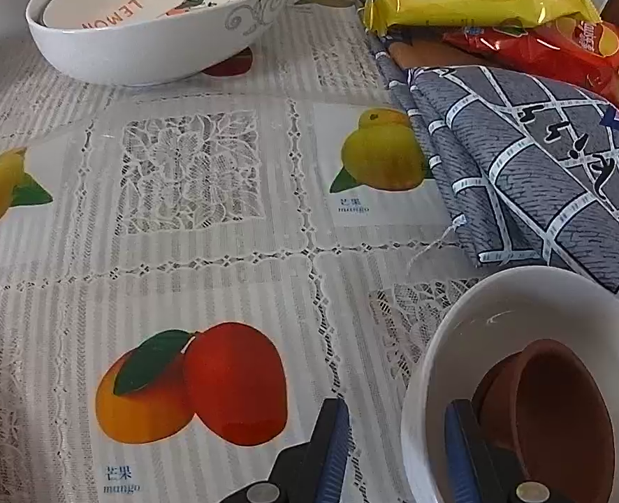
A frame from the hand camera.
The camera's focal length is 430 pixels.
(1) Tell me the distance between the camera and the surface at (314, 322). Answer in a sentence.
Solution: The depth is 19 centimeters.
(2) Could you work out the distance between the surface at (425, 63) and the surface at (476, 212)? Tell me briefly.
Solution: 16 centimeters
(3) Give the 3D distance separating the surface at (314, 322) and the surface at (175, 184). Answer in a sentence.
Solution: The distance is about 11 centimeters.
